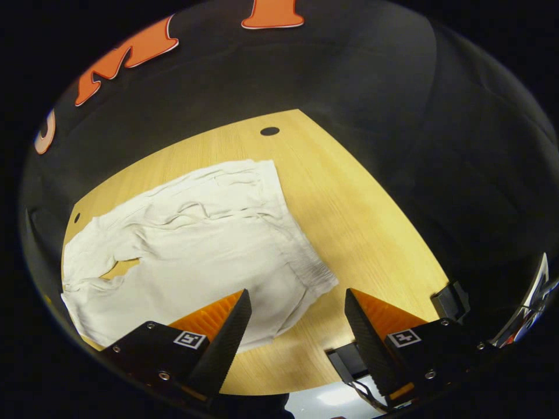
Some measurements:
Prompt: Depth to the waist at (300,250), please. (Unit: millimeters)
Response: About 245 mm from the camera.

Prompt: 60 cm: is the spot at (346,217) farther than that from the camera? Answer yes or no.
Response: No.

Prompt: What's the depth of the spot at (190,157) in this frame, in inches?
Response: Looks like 17.4 in.

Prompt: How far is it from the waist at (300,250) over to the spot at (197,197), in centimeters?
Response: The distance is about 21.5 cm.

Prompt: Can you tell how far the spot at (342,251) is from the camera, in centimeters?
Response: Looks like 25.5 cm.

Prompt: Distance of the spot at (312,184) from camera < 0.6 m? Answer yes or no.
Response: Yes.

